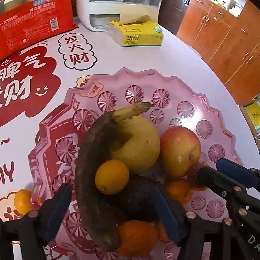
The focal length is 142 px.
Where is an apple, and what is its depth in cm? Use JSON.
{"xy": [180, 152], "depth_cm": 14.8}
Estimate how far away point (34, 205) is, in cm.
10.7
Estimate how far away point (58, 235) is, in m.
0.107
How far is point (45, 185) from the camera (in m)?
0.123
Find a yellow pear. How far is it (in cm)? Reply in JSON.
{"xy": [138, 143], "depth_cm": 13.9}
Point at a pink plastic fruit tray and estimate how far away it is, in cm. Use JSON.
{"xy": [192, 104], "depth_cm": 18.7}
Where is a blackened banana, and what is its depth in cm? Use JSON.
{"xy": [93, 168], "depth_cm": 13.6}
